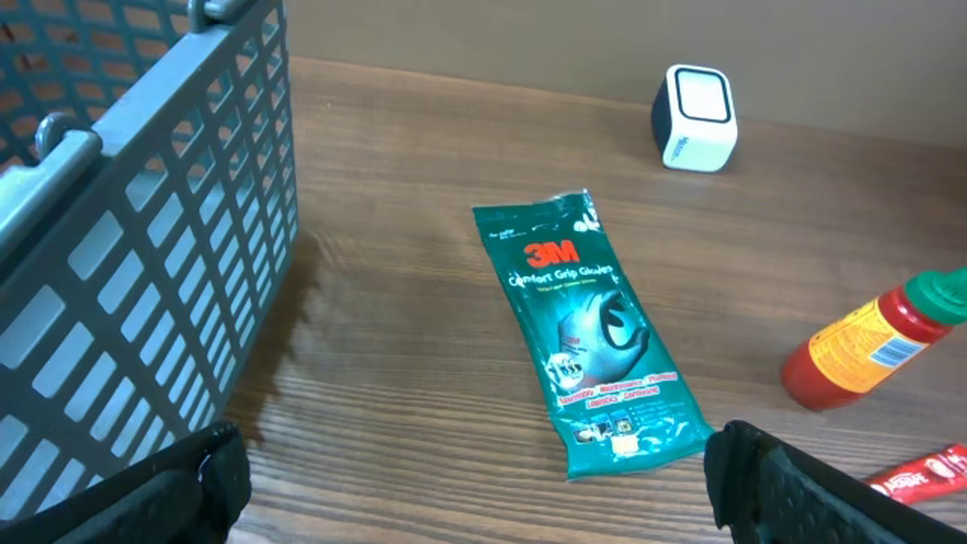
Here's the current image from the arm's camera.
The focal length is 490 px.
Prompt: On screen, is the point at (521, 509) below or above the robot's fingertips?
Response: Below.

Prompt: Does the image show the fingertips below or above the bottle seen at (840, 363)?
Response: Below.

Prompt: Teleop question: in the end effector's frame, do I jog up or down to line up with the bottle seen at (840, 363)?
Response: Down.

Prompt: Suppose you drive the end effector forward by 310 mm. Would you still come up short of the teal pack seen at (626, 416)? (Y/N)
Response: N.

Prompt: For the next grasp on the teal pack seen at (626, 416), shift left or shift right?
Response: Right.

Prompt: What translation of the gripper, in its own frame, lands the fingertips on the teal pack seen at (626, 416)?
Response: Right 0.113 m, down 0.204 m, forward 0.232 m.

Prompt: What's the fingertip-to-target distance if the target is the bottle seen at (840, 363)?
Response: 0.425 m.

